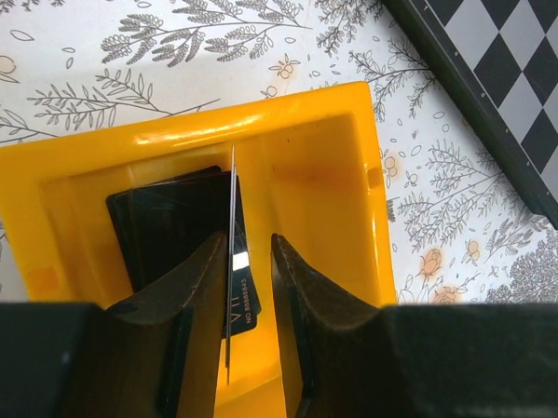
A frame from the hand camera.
I need to line up with the yellow bin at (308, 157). How far sideways? Answer in inches. right by 1.0
With 2in more along my pointing direction, would I still be short of the yellow bin? (Y/N) N
